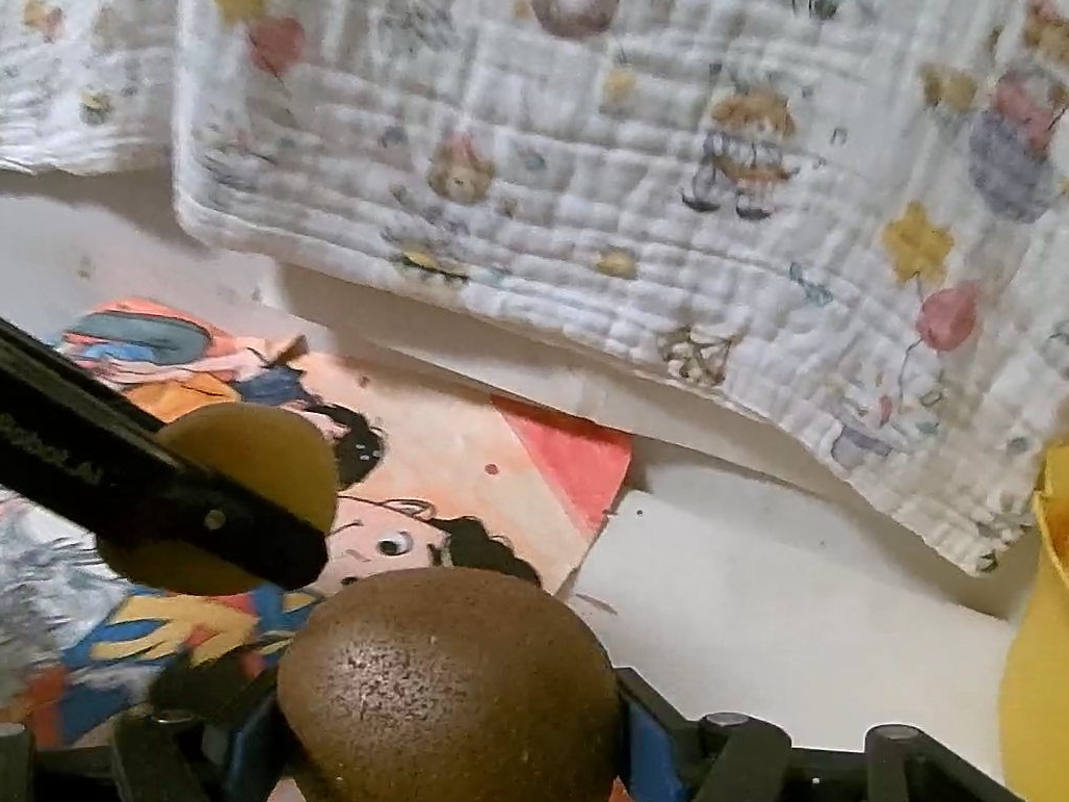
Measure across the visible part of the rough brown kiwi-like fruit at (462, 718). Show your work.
True span ≈ 5.3 cm
Edge pixels: (287, 718), (619, 718)
Span in pixels = 619 - 287 = 332 px
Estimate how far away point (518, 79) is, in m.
0.289
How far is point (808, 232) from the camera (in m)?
0.263
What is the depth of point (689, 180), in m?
0.280
